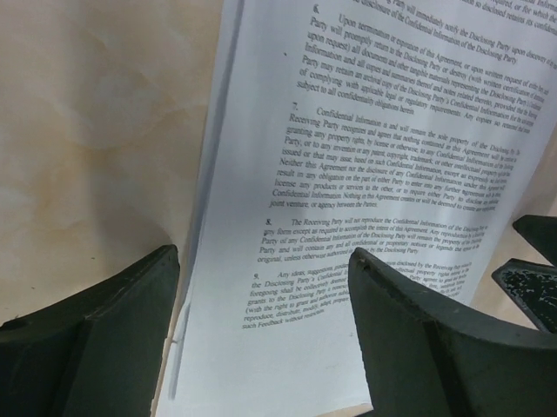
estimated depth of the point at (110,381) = 84 mm
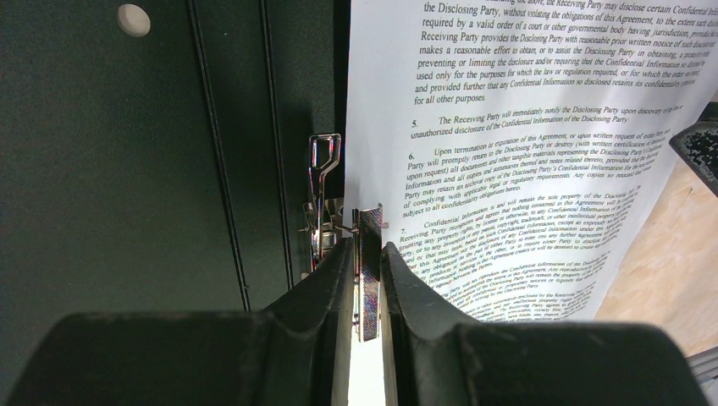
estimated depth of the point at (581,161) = 187 mm
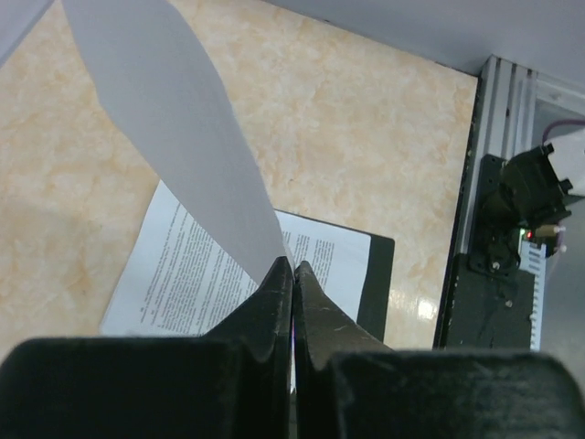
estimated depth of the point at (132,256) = 499 mm
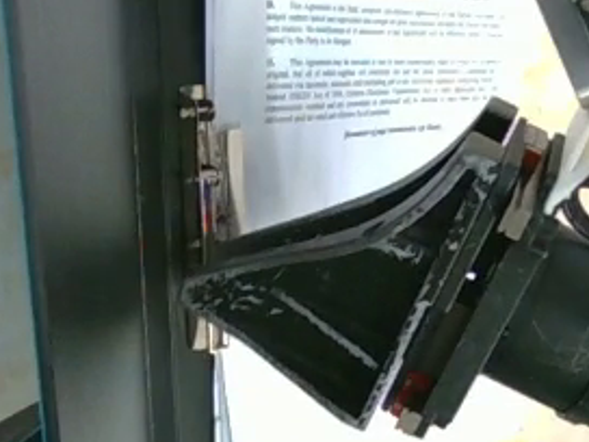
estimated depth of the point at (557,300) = 282 mm
